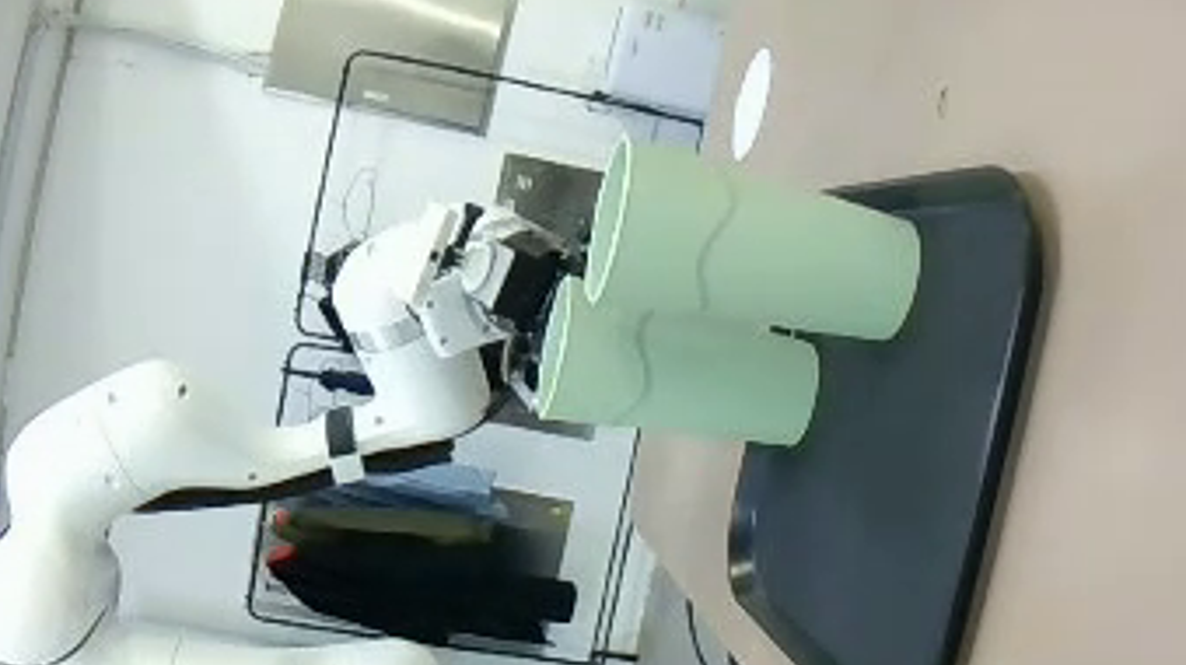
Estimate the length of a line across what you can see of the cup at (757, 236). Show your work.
Real span ≈ 7.1 cm
Edge pixels: (745, 320), (766, 178)
Span in pixels = sqrt((766 - 745)^2 + (320 - 178)^2) = 144 px
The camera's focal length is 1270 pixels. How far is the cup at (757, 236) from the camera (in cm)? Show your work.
Depth = focal length * real span / span in pixels = 1270 * 7.1 / 144 = 62.6 cm
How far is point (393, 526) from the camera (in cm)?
416.6
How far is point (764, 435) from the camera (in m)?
0.761
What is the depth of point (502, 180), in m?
4.298
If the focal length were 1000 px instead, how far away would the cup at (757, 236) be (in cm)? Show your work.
Depth = focal length * real span / span in pixels = 1000 * 7.1 / 144 = 49.3 cm
